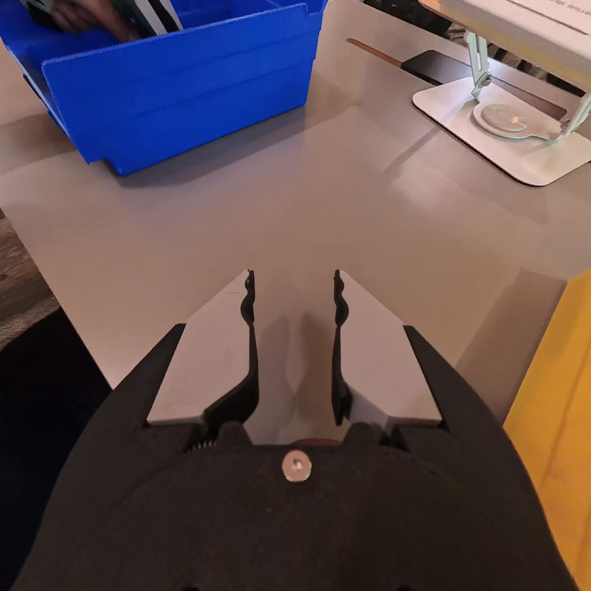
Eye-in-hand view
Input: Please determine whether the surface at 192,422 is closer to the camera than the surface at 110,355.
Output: Yes.
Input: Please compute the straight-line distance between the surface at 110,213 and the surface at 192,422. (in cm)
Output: Around 26.8 cm.
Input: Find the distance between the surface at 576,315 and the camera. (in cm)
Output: Around 19.0 cm.
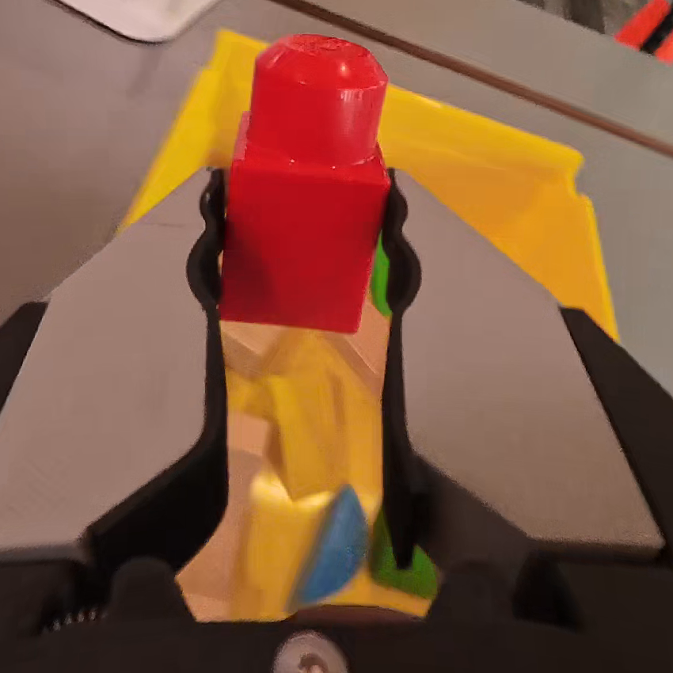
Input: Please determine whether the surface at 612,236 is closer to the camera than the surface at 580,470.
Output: No.
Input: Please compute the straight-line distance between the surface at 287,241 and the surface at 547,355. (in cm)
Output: Around 6.0 cm.
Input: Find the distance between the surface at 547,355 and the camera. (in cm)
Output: Around 8.8 cm.
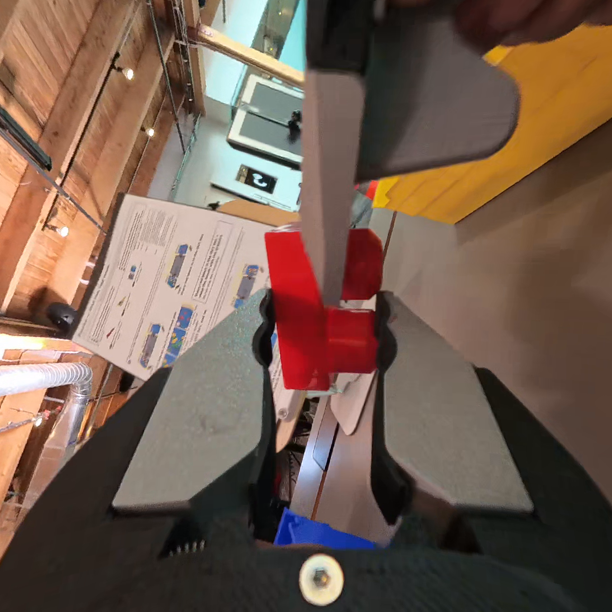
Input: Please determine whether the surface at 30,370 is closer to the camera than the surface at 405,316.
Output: No.
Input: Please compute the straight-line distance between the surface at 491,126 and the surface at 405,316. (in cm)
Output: Around 5.8 cm.
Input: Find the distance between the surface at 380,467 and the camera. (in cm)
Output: Around 7.1 cm.
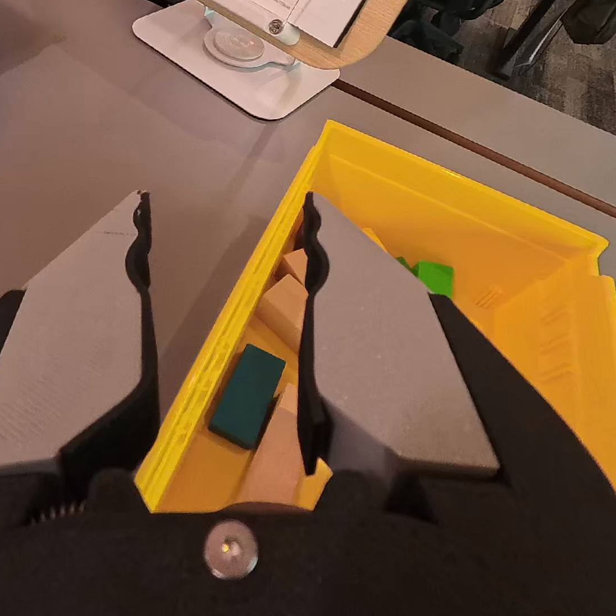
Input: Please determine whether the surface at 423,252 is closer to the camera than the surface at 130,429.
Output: No.
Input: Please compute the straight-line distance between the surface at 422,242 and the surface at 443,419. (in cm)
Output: Around 33.1 cm.
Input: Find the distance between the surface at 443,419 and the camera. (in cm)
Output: Around 7.6 cm.
